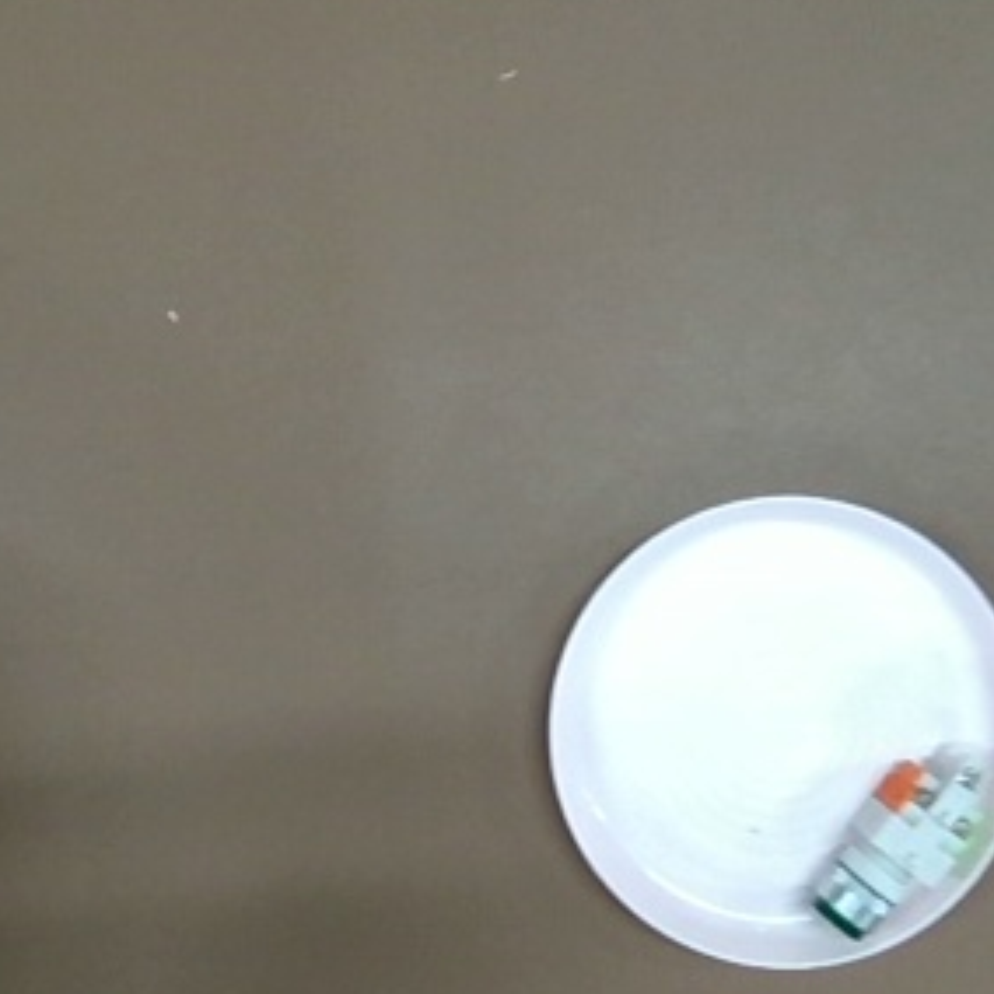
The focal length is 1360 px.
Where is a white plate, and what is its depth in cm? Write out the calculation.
Pixel: (785, 649)
Opposite edges: (789, 498), (789, 967)
Span in the image = 967 − 498 = 469 px
Real span ≈ 18.5 cm
Distance from the camera = focal length × real span ÷ span in the image = 1360 × 18.5 ÷ 469 = 53.6 cm
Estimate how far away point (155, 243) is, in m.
0.555
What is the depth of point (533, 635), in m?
0.549
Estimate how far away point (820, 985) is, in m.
0.545
